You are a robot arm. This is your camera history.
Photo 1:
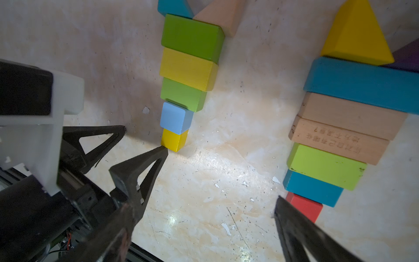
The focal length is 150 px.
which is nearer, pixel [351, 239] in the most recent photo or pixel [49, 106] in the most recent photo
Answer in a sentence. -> Pixel [49, 106] in the most recent photo is nearer the lens.
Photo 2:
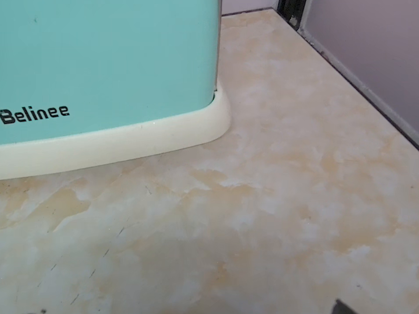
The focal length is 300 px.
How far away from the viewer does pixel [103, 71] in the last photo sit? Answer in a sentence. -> Its depth is about 181 millimetres.
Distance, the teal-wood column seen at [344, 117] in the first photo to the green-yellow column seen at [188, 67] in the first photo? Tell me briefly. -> approx 162 millimetres
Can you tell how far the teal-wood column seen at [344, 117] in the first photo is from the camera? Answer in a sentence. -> Its depth is about 139 millimetres.
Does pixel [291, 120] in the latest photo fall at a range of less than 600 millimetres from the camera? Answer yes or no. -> Yes
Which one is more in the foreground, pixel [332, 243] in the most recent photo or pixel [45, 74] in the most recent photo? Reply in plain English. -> Pixel [45, 74] in the most recent photo, by the look of it.
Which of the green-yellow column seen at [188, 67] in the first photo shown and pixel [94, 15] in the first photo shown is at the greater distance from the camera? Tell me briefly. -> Looks like pixel [94, 15] in the first photo shown.
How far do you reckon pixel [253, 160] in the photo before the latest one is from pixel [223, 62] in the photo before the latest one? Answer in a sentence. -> I'd say 120 millimetres.
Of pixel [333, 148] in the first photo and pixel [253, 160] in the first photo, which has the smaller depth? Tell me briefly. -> Looks like pixel [333, 148] in the first photo.
